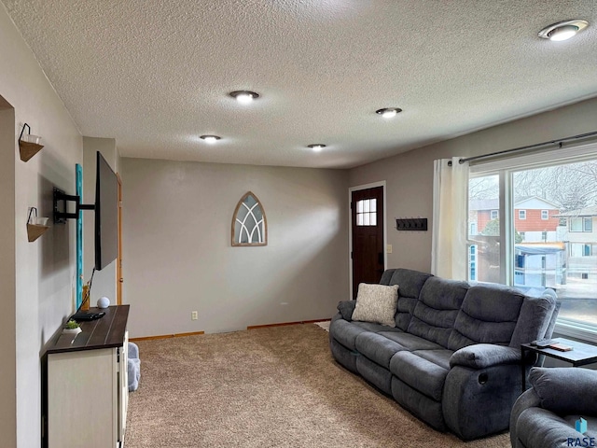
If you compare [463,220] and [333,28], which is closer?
[333,28]

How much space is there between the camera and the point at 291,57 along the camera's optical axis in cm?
216

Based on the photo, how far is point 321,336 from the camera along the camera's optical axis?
5336 mm

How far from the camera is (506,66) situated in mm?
2316

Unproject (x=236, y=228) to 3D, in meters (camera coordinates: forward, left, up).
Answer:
(5.76, 0.89, -0.06)

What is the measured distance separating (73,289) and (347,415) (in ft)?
8.07

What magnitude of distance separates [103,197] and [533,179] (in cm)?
340

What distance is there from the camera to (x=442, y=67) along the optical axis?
91.4 inches

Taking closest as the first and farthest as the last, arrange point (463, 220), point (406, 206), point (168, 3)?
point (168, 3) → point (463, 220) → point (406, 206)

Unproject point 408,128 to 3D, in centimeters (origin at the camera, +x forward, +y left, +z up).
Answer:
(375, -103, 90)

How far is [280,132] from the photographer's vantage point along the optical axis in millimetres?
3877

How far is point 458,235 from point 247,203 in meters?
3.02

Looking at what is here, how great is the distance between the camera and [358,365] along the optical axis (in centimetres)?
379

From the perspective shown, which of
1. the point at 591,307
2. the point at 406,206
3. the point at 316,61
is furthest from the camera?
the point at 406,206

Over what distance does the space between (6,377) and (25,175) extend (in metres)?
0.93

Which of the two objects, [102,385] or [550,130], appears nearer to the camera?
[102,385]

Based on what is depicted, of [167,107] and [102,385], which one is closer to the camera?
[102,385]

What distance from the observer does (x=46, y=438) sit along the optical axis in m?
2.28

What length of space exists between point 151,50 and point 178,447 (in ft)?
8.13

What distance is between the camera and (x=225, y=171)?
18.6 feet

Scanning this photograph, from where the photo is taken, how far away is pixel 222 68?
2.30 metres

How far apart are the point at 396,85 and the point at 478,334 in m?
2.05

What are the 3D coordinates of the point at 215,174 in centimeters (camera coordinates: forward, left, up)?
(563, 116, 70)
